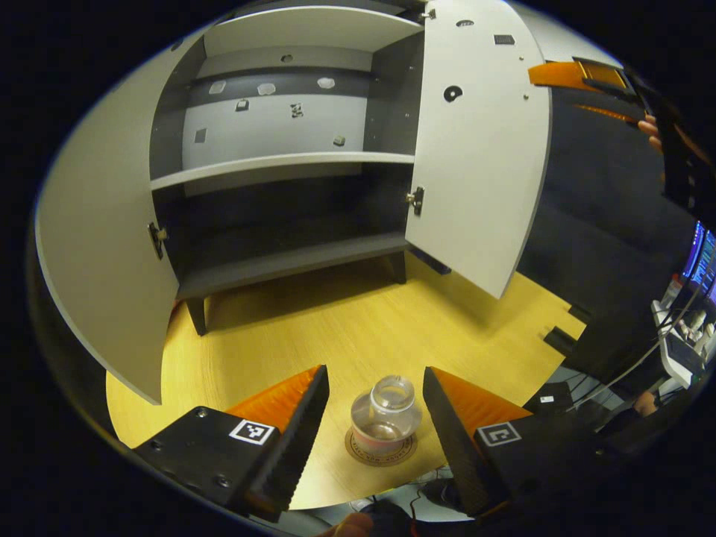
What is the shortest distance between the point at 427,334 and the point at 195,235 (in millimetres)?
606

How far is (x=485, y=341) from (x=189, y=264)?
1.937 ft

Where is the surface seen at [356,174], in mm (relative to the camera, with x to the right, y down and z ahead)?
(-8, -308, 645)

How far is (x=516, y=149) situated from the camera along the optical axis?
0.22 meters

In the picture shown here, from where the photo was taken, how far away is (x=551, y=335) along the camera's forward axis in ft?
1.15

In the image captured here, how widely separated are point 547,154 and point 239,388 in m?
0.56

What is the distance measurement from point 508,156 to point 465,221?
0.441ft

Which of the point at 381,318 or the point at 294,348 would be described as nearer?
the point at 294,348

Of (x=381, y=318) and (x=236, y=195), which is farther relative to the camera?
(x=236, y=195)

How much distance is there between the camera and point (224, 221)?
0.55 metres

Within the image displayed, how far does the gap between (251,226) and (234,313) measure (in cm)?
24.7

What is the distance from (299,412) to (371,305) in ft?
1.27

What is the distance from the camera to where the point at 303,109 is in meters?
0.49

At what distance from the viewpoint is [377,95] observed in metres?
0.47

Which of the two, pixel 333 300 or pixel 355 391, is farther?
pixel 333 300

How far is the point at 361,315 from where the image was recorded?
1.471 ft

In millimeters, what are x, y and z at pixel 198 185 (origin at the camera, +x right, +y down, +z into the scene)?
(-408, -235, 468)

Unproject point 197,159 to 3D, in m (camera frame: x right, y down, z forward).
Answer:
(-0.415, -0.311, 0.442)

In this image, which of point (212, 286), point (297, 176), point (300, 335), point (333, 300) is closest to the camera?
point (212, 286)

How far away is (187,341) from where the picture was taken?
36.2 centimetres

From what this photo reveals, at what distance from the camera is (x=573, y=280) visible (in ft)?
2.78

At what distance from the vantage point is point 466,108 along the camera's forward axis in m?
0.26

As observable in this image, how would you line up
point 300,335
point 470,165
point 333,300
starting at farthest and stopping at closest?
point 333,300, point 300,335, point 470,165
